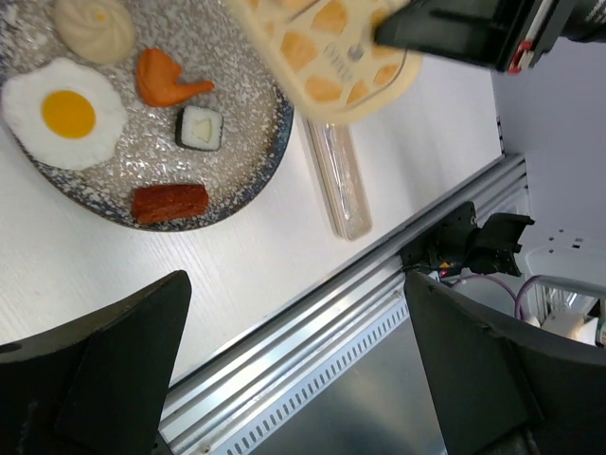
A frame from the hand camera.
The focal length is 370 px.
the lid at (316, 45) z distance from camera:
249 mm.
the sushi roll at (199, 132) span across:
43 mm.
point-to-point distance the sushi roll at (199, 132)–the speckled plate at (194, 30):
106 mm.
